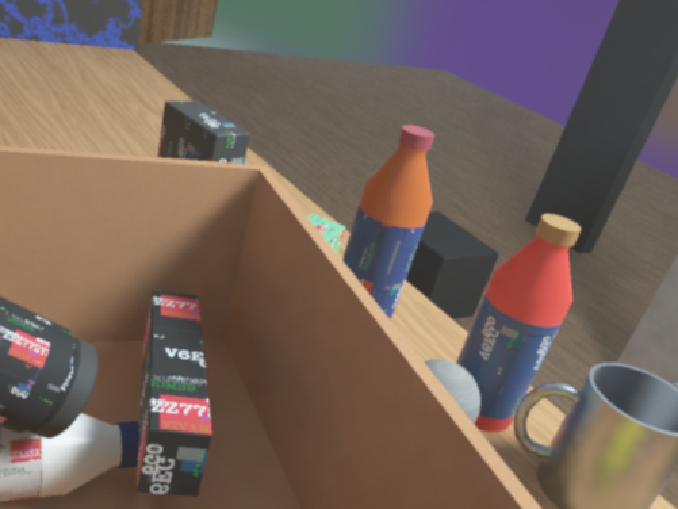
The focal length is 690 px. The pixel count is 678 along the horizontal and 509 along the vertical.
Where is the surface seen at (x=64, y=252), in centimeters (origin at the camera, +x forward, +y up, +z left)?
(52.1, 0.2, 21.3)

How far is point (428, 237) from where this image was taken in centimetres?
219.5

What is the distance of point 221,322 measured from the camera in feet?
2.02

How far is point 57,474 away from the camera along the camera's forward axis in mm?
398

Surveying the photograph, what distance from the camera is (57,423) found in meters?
0.37

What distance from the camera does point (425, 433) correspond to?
347mm

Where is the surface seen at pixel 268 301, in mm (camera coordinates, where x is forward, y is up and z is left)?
(532, -36, 55)

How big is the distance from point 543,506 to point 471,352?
0.432 ft

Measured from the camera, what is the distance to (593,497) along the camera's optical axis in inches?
20.89

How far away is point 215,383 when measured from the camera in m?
0.57

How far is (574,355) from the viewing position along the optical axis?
2.28m

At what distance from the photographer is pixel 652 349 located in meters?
2.11

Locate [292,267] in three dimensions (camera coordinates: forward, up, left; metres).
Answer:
(0.493, -0.009, 0.033)
